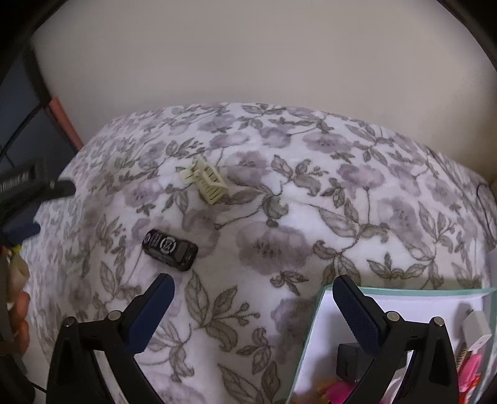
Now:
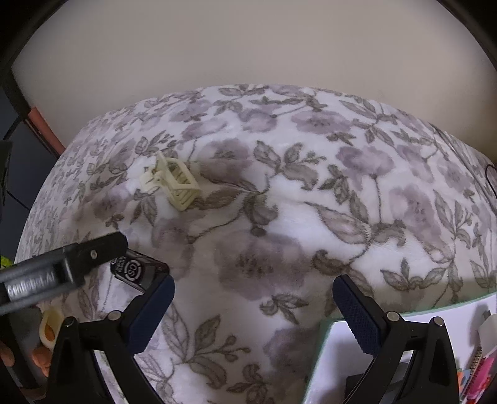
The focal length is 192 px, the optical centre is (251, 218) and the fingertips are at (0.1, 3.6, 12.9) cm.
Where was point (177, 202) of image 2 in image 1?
[207, 197]
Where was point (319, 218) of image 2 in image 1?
[319, 216]
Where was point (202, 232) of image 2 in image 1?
[227, 221]
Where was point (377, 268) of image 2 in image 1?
[364, 257]
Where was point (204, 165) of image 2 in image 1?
[231, 170]
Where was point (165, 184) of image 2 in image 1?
[201, 181]
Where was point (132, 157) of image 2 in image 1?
[163, 157]
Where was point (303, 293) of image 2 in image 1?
[304, 271]
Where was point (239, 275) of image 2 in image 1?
[255, 255]
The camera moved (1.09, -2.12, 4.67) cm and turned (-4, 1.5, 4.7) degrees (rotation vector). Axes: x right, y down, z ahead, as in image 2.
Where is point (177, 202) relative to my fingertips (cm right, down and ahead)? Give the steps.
Same point in image 1: (207, 197)
Lens distortion: too large to triangulate
Estimated depth ≈ 17.4 cm
Right of the camera ≈ -7.1 cm
Down from the camera ≈ -1.5 cm
From the fingertips = (right, down, depth) - fingertips = (-7.1, -1.5, 17.4) - (0.1, 3.6, 12.9) = (-7.2, -5.1, 4.5) cm
Between the fingers? no
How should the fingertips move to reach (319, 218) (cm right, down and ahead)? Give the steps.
Same point in image 1: (319, 216)
Lens distortion: small
Corrected for the turn = (319, 216) rotated by (4, -1.5, -4.7) degrees = (313, 197)
Disparity in y = 197 - 218 = -21 px
Pixels from centre = 197 - 218 = -21 px
Depth = (focal length × move down - pixels from centre × move ahead) / disparity = (192 × (-2.12) - (-21) × 4.67) / (-21) = (-407.04 - (-98.07)) / (-21) = -308.97 / (-21) = 14.7 cm
Right of the camera ≈ 5.4 cm
Down from the camera ≈ 0.0 cm
From the fingertips = (right, down, depth) - fingertips = (5.4, 0.0, 14.7) - (0.1, 3.6, 12.9) = (5.3, -3.6, 1.8) cm
Between the fingers? no
